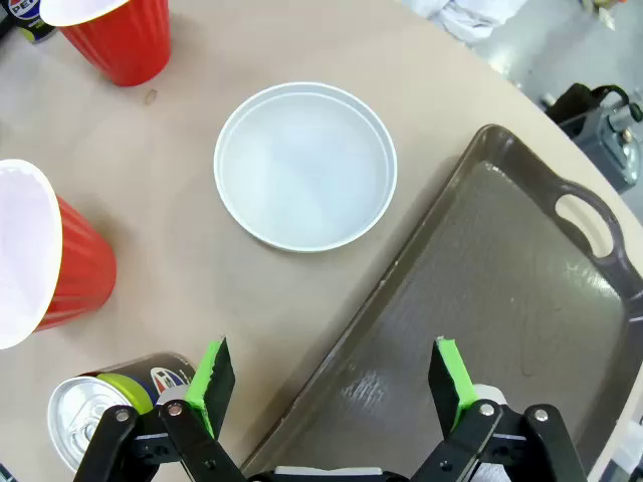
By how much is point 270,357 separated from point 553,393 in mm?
244

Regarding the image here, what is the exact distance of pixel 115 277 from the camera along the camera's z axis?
232mm

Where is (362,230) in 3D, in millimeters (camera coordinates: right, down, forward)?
(21, -11, 218)

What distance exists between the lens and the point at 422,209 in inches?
10.79

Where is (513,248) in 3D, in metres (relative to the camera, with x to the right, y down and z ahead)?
(0.155, 0.000, 0.276)

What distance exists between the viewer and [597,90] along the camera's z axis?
1092 mm

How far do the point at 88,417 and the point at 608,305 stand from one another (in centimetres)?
41.3

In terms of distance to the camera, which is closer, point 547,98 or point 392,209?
point 392,209

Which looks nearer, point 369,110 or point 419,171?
point 369,110

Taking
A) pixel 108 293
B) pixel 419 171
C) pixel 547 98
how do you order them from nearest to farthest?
pixel 108 293
pixel 419 171
pixel 547 98

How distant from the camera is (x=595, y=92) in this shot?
1097 millimetres

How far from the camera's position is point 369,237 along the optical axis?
10.39 inches

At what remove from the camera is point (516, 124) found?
0.302 m

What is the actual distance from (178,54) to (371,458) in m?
0.363

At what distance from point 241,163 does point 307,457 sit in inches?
8.30

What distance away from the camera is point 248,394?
0.770 feet

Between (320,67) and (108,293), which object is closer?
(108,293)

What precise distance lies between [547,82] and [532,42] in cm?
26.0

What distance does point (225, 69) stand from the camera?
273 millimetres

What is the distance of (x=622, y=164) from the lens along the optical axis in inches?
35.04

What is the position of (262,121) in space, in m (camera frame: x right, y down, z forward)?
(-0.044, -0.088, 0.237)

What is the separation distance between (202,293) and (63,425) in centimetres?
13.8

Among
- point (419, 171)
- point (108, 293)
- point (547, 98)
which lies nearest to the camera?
point (108, 293)
